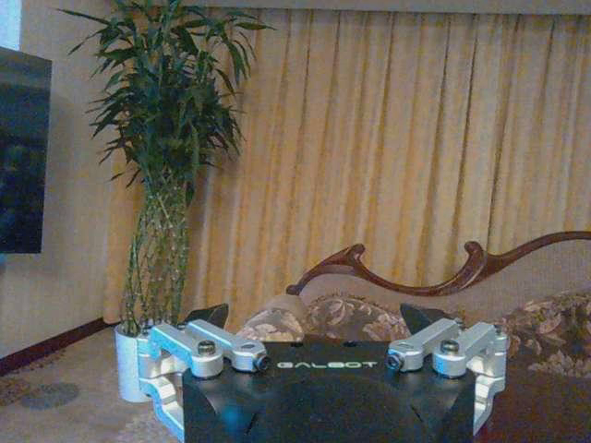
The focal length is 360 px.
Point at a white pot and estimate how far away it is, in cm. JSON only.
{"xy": [126, 362], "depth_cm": 180.0}
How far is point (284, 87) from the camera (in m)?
2.427
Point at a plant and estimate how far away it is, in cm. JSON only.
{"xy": [169, 110], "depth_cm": 174.7}
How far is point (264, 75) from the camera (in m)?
2.445
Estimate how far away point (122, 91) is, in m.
1.708
